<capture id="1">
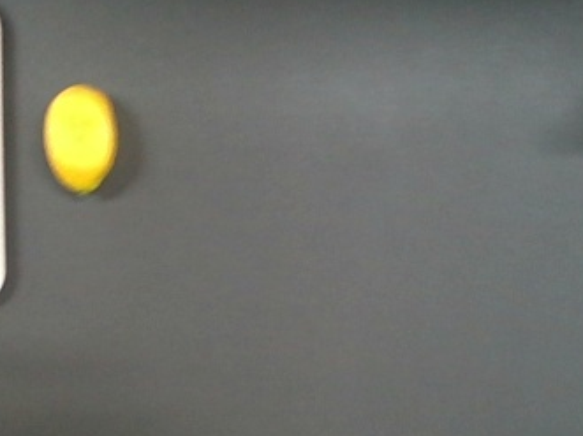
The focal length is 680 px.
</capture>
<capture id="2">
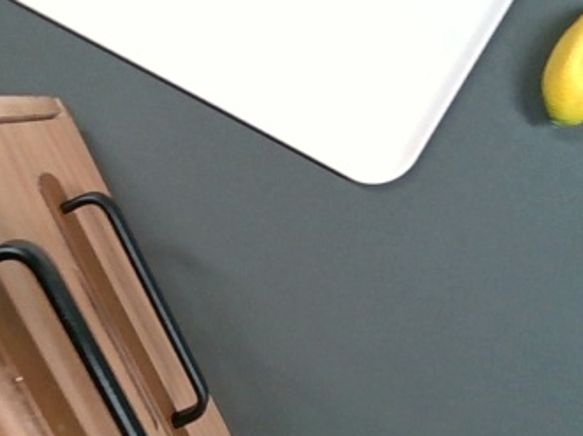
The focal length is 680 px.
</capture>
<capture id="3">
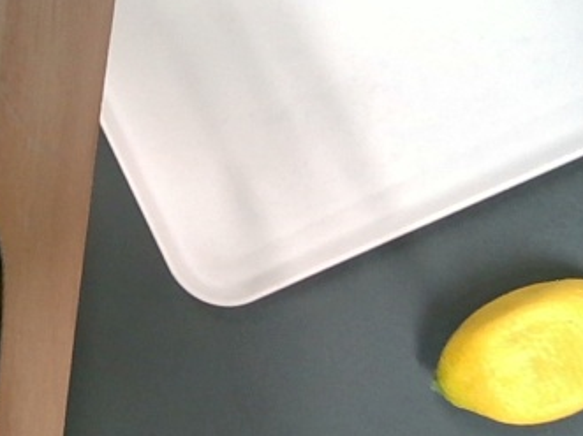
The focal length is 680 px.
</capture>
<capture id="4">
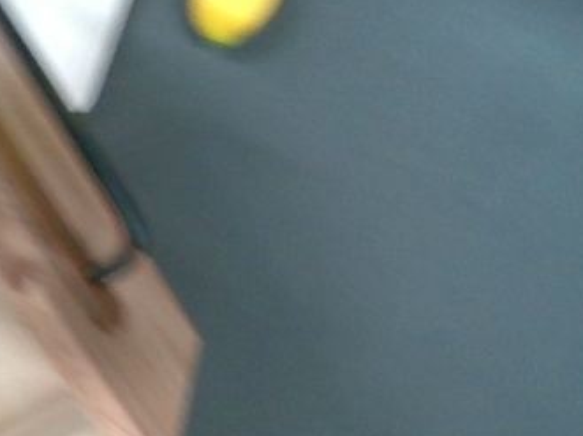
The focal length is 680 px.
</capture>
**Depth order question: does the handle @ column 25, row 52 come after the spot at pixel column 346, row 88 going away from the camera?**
No.

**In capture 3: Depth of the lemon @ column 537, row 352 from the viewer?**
300 millimetres.

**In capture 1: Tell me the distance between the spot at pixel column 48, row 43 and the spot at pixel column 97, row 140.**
100 millimetres.

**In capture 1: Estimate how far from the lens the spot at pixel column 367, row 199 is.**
589 millimetres.

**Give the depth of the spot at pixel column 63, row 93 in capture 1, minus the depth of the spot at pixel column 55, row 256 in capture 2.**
146 millimetres.

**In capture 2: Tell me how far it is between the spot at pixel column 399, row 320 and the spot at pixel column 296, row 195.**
132 millimetres.

